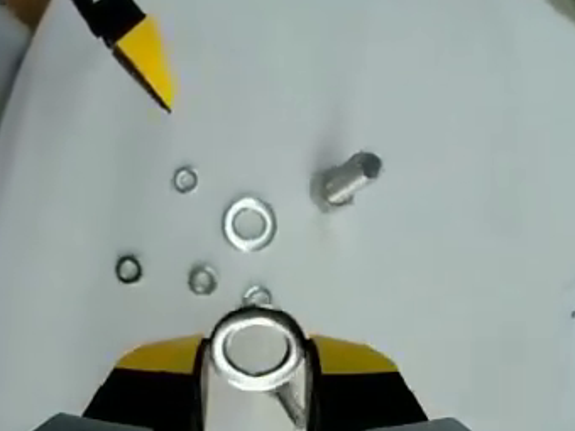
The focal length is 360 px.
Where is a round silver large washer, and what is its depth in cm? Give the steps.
Pixel: (246, 205)
Edge pixels: (249, 196), (249, 250)
Size in pixels = 250 - 196 = 54 px
Physical size ~ 3.7 cm
Distance from the camera = focal length * physical size / size in pixels = 360 * 3.7 / 54 = 24.7 cm
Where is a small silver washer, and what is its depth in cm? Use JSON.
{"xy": [185, 180], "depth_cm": 24.3}
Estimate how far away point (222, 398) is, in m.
0.208
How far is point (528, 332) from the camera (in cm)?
24.0
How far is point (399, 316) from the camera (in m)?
0.234
